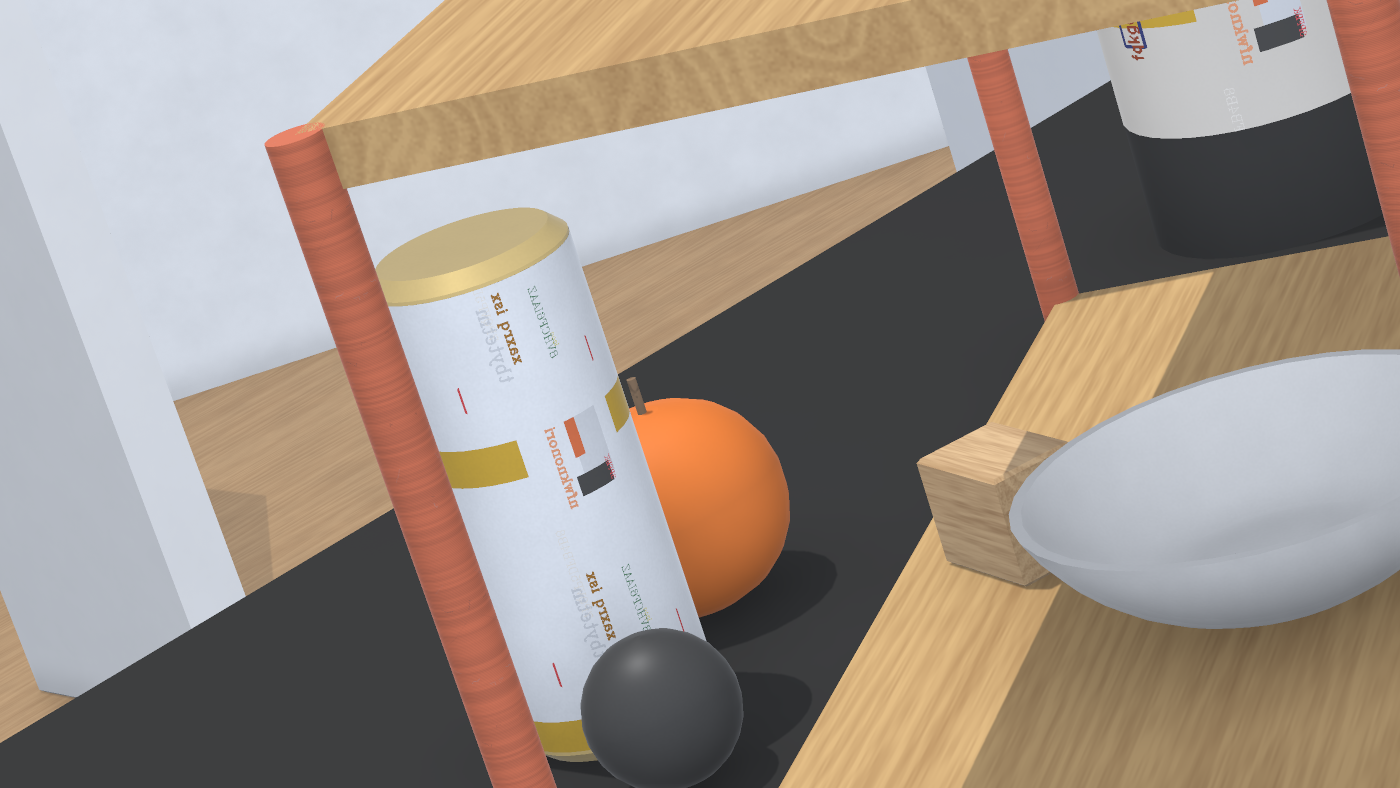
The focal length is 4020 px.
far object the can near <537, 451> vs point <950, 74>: point <950, 74>
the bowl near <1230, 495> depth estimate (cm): 99.8
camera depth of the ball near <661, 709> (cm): 96.3
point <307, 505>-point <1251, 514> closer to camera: point <1251, 514>
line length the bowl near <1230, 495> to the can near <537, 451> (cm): 17.2
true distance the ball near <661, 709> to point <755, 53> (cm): 26.7
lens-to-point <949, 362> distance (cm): 121.8
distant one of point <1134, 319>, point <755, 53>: point <1134, 319>
